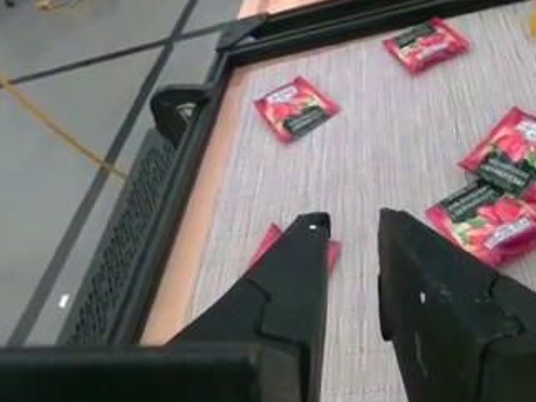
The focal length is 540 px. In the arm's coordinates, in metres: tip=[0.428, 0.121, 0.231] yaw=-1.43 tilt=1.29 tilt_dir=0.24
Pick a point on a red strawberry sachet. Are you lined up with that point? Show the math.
Red strawberry sachet: pixel (497, 225)
Spot straight below the gripper: below the picture
Offset right in the picture ≈ 0.052 m
Offset up in the picture ≈ 0.171 m
Picture right, in the arm's axes = (cos(yaw), sin(yaw)) = (cos(-1.43), sin(-1.43)) = (0.140, -0.990)
Picture up, in the arm's axes = (-sin(yaw), cos(yaw)) = (0.990, 0.140)
Move = offset right * picture right + offset up * picture up = 0.052 * (0.140, -0.990) + 0.171 * (0.990, 0.140) = (0.177, -0.028) m
Goal = tip + move = (0.428, 0.121) + (0.177, -0.028) = (0.605, 0.093) m
Length of the move = sqrt(0.177^2 + (-0.028)^2) = 0.179 m
Lined up (within 0.02 m)? 0.179 >= 0.02, so no
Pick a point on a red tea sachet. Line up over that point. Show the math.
Red tea sachet: pixel (512, 161)
Spot straight below the gripper: below the picture
Offset right in the picture ≈ 0.078 m
Offset up in the picture ≈ 0.224 m
Picture right, in the arm's axes = (cos(yaw), sin(yaw)) = (cos(-1.43), sin(-1.43)) = (0.140, -0.990)
Picture up, in the arm's axes = (-sin(yaw), cos(yaw)) = (0.990, 0.140)
Move = offset right * picture right + offset up * picture up = 0.078 * (0.140, -0.990) + 0.224 * (0.990, 0.140) = (0.233, -0.046) m
Goal = tip + move = (0.428, 0.121) + (0.233, -0.046) = (0.661, 0.075) m
Length of the move = sqrt(0.233^2 + (-0.046)^2) = 0.237 m
Lined up to begin with (within 0.02 m)? 0.237 >= 0.02, so no
